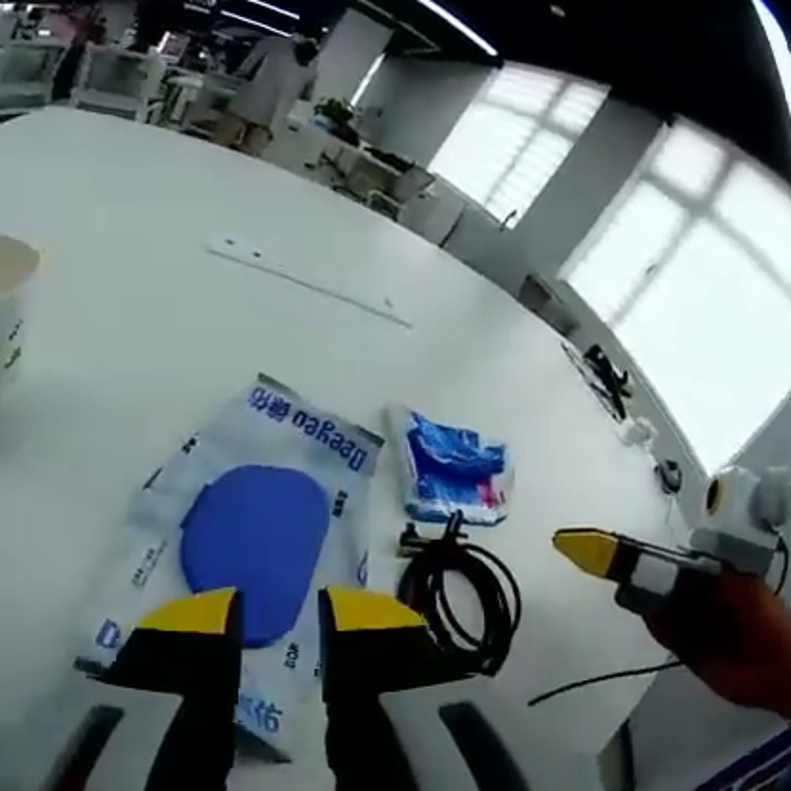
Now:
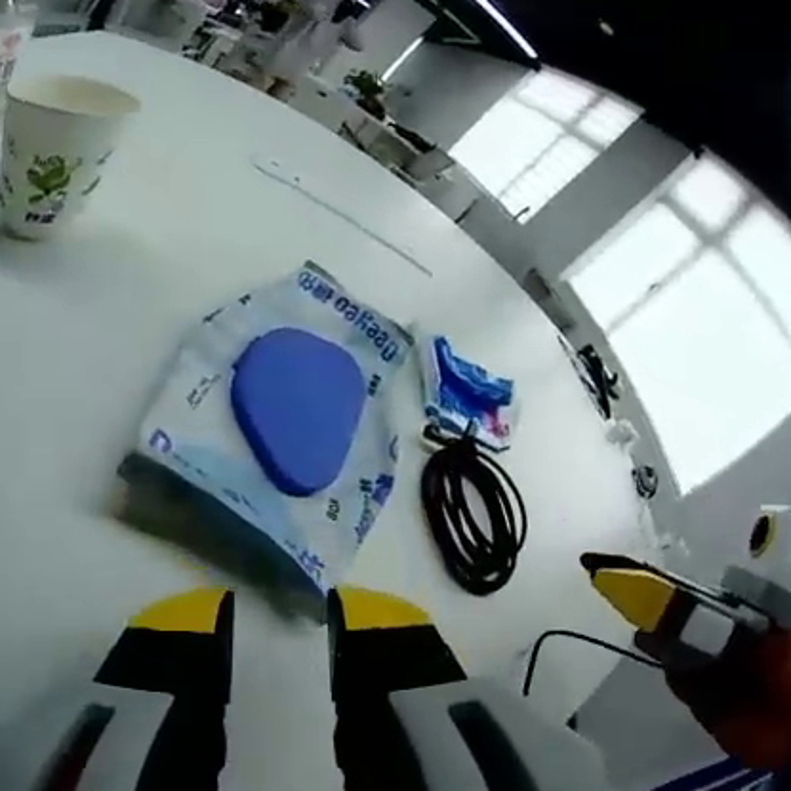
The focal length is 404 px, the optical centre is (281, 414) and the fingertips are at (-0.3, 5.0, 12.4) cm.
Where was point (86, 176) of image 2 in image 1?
[4, 352]
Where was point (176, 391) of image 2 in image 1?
[120, 578]
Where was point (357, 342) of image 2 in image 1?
[319, 458]
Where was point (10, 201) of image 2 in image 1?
out of view
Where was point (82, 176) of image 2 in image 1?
[0, 353]
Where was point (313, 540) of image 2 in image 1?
[270, 689]
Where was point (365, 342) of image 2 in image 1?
[328, 455]
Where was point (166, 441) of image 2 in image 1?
[116, 631]
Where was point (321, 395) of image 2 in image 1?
[278, 532]
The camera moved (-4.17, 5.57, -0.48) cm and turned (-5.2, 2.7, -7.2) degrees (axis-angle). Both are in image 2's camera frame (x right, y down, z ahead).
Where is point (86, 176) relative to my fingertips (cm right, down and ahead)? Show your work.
In image 1: (4, 352)
Lens distortion: too large to triangulate
Depth by eye ≈ 15.7 cm
Right of the camera ≈ -9.6 cm
Down from the camera ≈ -11.7 cm
From the fingertips = (right, down, depth) - fingertips = (-9.6, -11.7, 15.7) - (-0.3, 5.0, 12.4) = (-9.3, -16.7, 3.3) cm
Would closing now pinch that exact spot? no
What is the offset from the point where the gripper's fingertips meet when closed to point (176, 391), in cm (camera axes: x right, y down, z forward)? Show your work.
In image 1: (120, 578)
Lens distortion: too large to triangulate
Depth by eye ≈ 17.0 cm
Right of the camera = (x - centre x) × depth / focal length = (176 - 281) × 17.0 / 404 = -4.4 cm
Down from the camera = (y - centre y) × depth / focal length = (391 - 414) × 17.0 / 404 = -1.0 cm
From the fingertips = (right, down, depth) - fingertips = (-4.4, -1.0, 17.0) - (-0.3, 5.0, 12.4) = (-4.1, -6.0, 4.6) cm
Would closing now pinch that exact spot? no
